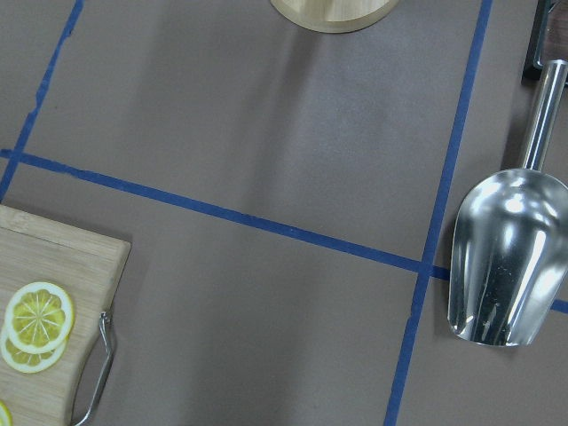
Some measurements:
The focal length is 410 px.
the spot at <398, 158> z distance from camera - 38 centimetres
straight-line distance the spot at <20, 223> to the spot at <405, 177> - 35 centimetres
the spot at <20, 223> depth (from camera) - 37 centimetres
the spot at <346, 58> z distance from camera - 40 centimetres
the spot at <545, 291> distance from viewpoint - 32 centimetres
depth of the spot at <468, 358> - 35 centimetres
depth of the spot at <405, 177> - 38 centimetres
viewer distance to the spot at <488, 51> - 39 centimetres
